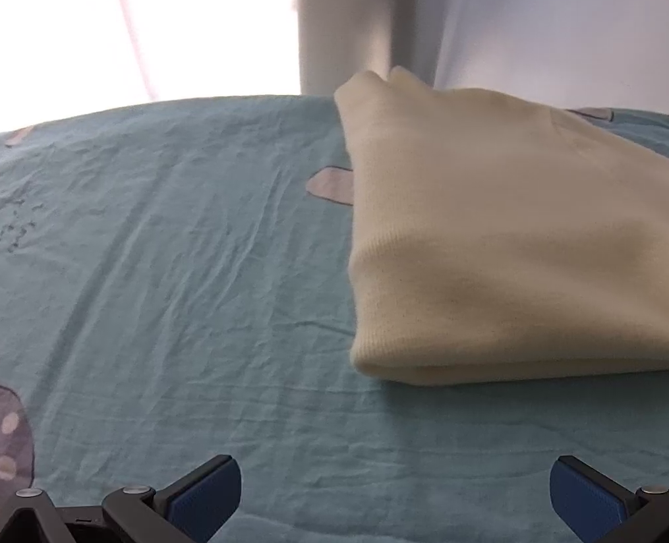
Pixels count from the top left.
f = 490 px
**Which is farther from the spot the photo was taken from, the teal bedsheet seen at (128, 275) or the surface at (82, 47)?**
It's the surface at (82, 47).

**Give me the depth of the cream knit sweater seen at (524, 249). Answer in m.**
Depth: 0.229 m.

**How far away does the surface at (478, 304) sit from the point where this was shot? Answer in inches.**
I'd say 8.6 in.

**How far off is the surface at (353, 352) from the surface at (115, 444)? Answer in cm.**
I get 13.4 cm.

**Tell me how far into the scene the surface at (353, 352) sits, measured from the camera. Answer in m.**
I'd say 0.227 m.

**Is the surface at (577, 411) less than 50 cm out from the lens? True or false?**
True.

